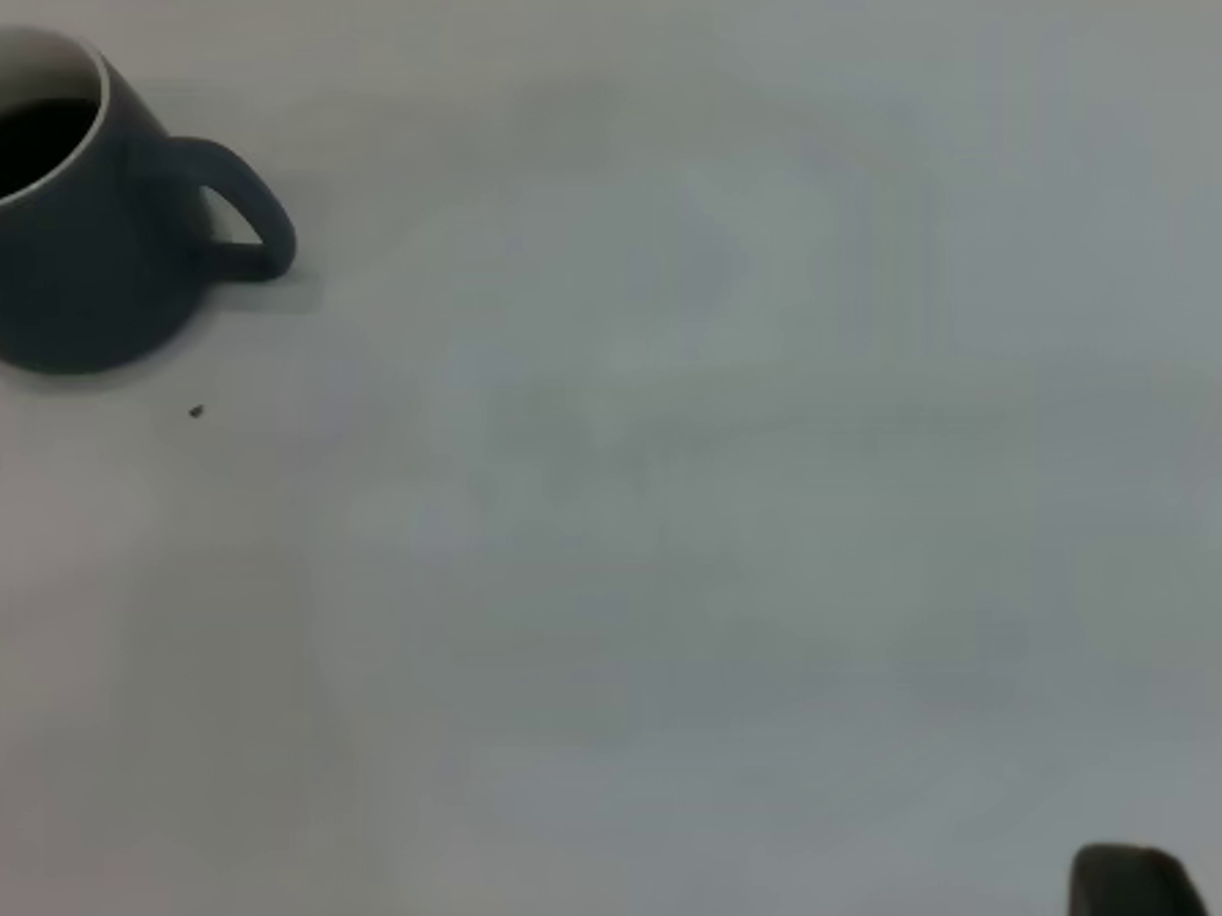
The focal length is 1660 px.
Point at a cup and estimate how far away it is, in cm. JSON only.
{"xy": [50, 220], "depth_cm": 45.8}
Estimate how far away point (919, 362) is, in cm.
50.3
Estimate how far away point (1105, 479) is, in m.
0.480
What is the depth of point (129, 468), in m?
0.498
